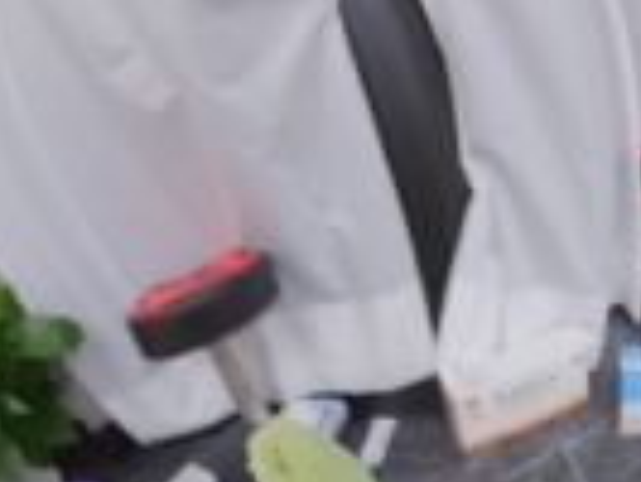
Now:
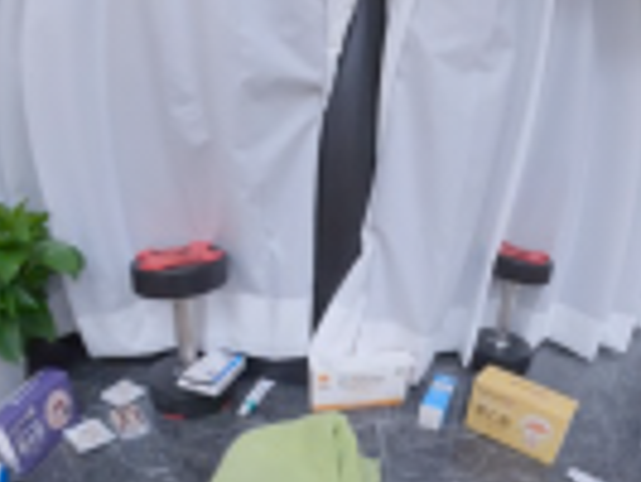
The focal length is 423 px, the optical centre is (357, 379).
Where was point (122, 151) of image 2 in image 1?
[68, 167]
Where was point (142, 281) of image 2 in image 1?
[146, 337]
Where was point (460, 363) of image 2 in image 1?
[631, 320]
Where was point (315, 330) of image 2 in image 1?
[438, 330]
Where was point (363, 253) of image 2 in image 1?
[476, 192]
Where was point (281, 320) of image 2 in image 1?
[383, 329]
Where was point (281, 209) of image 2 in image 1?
[326, 158]
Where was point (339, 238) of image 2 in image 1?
[431, 180]
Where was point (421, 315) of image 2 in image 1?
[585, 264]
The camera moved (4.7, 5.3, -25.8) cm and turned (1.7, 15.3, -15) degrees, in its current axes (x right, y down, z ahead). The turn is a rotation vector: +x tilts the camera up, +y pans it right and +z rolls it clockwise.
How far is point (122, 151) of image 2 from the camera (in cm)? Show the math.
Match in image 1: (68, 167)
Lens distortion: too large to triangulate
Estimated depth ≈ 50.8 cm
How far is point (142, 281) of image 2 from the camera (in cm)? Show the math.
Match in image 1: (146, 337)
Lens distortion: too large to triangulate
Estimated depth ≈ 55.4 cm
